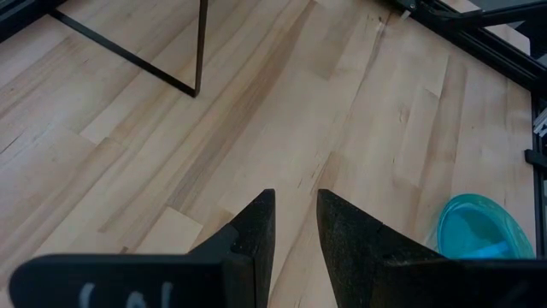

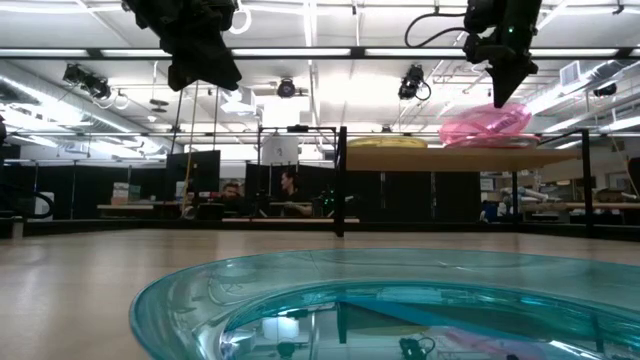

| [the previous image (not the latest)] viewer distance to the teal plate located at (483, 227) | 15.2 in |
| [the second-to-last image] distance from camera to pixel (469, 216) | 15.1 in |
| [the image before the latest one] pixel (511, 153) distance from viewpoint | 18.6 in |
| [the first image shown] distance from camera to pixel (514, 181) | 17.5 in |
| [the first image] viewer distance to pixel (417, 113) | 17.5 in |
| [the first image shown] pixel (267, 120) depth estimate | 14.1 in |
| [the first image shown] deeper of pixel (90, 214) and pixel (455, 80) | Pixel (455, 80) |
